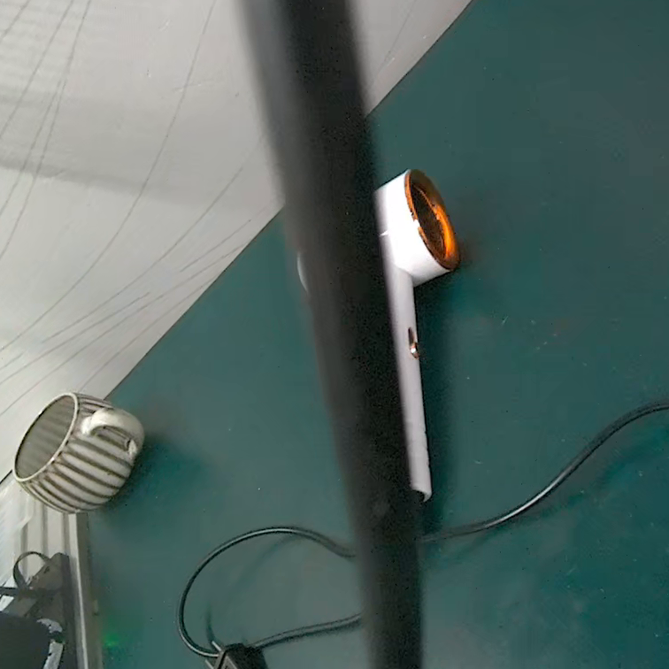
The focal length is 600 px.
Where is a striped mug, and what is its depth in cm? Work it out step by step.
Pixel: (78, 452)
Edges: (28, 429), (126, 478)
Size in the image = sqrt((126 - 28)**2 + (478 - 429)**2) = 110 px
True size ~ 10.9 cm
Distance from the camera = focal length * true size / size in the image = 600 * 10.9 / 110 = 59.5 cm
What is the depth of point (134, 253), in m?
0.677
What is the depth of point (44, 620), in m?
0.513
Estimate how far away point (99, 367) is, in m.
0.722
